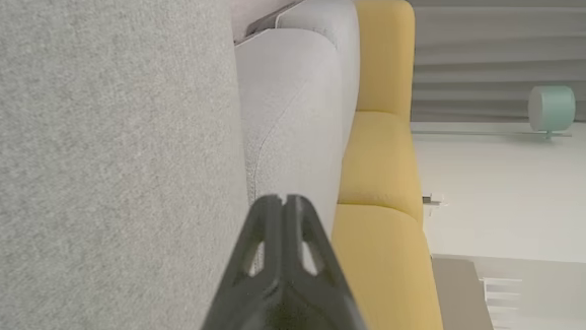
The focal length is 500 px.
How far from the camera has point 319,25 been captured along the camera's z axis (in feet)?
5.568

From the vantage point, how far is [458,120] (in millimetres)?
3570

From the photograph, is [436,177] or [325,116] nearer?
[325,116]

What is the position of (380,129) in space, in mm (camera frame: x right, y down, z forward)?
(435, -175, 2491)

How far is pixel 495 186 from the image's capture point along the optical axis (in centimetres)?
259.0

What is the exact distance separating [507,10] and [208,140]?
3.411 metres

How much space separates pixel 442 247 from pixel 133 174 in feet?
6.563

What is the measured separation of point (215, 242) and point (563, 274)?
6.542 feet

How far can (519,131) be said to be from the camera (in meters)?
3.373

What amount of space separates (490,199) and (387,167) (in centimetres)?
71.5

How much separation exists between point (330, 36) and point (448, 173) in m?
1.407

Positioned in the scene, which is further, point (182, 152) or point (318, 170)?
point (318, 170)

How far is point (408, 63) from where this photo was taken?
9.024ft

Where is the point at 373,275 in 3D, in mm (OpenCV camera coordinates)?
(226, 312, 1398)

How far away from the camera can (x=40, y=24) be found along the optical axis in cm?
15.4

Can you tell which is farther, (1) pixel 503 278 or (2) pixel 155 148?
(1) pixel 503 278

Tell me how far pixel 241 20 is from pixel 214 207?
1.444 m

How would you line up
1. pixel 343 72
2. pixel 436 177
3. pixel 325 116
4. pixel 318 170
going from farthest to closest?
pixel 436 177 → pixel 343 72 → pixel 325 116 → pixel 318 170

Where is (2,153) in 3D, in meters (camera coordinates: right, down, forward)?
(-0.084, -0.003, 0.140)

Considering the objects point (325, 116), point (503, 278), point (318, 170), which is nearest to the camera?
point (318, 170)

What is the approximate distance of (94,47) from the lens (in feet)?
0.597

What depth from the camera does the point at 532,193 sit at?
2.510 metres

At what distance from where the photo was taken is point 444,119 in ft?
11.737
